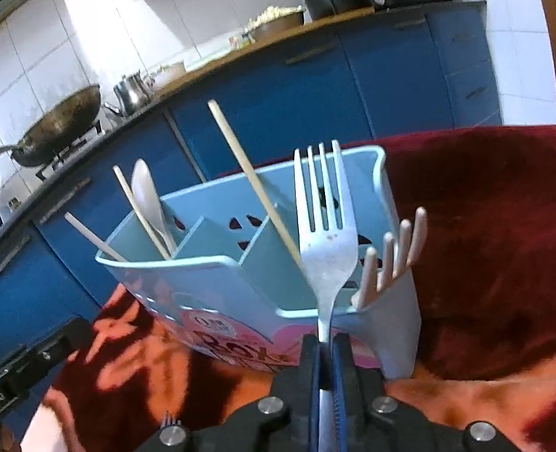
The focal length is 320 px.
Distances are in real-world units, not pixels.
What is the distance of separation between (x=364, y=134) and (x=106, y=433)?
0.864 metres

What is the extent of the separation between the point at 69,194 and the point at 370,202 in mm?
643

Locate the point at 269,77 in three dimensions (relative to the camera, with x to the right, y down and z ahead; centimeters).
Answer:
(-3.0, -34.6, 68.5)

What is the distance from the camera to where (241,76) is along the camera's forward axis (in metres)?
0.658

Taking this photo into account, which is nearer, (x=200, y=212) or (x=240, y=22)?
(x=200, y=212)

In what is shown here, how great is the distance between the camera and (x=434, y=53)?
85.4 cm

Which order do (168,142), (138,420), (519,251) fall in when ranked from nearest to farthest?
(519,251) → (138,420) → (168,142)

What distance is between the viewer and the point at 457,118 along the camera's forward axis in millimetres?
984

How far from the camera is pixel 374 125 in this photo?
847mm

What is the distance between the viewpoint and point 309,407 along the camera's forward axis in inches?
2.69

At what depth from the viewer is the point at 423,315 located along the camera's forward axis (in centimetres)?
18.0

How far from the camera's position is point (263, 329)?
14.6 cm

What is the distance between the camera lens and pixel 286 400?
2.83 inches

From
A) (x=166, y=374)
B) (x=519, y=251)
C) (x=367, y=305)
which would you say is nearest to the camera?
(x=367, y=305)

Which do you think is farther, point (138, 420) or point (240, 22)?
point (240, 22)

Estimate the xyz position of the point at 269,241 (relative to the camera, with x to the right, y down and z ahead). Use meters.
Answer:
(-0.005, 0.008, 0.164)

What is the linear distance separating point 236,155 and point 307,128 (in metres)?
0.643

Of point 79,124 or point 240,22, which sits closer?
point 79,124

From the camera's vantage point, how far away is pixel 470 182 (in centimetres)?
24.6

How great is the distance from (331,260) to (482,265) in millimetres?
124

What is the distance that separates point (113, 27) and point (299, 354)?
1230 mm

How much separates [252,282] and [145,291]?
93 millimetres

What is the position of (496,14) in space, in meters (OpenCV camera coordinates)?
(0.807, -0.888, 0.833)
